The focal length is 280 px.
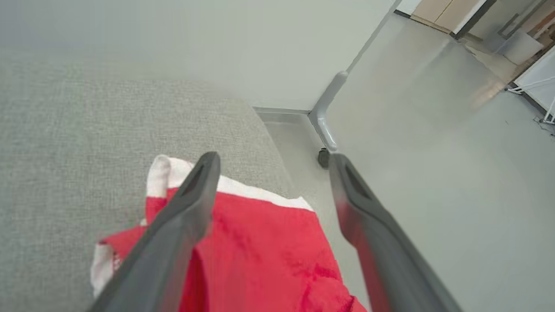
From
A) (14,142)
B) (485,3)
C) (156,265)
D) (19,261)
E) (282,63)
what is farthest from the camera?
(485,3)

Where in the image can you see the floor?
(437, 172)

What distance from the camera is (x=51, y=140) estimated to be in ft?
0.588

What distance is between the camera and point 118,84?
0.795 feet

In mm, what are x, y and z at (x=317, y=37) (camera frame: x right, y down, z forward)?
(97, -281, 648)

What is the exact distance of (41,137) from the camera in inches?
6.96

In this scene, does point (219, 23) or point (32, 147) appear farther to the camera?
point (219, 23)

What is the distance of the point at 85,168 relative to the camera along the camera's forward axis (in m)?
0.180

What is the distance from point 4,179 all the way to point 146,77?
0.506 ft

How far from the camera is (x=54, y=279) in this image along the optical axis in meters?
0.139

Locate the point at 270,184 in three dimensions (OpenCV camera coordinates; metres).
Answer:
(-0.006, 0.026, 0.260)

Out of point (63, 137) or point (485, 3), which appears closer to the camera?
point (63, 137)

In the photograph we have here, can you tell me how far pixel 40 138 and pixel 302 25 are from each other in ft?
1.830

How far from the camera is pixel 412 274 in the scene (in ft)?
0.214

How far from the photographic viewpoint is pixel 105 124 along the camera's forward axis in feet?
0.684

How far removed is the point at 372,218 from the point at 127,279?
6.3 centimetres

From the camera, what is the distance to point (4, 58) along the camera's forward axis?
0.205 m

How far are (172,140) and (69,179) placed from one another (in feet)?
0.262
